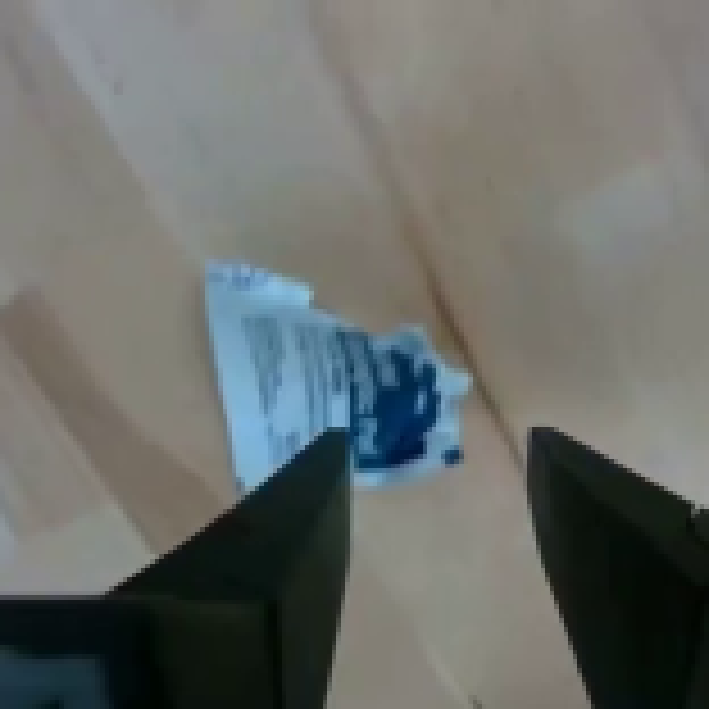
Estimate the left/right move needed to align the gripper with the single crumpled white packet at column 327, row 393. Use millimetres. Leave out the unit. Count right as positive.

-23

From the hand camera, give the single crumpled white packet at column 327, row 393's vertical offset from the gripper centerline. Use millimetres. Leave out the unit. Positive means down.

-4

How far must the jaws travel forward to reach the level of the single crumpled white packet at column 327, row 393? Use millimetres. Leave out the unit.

18

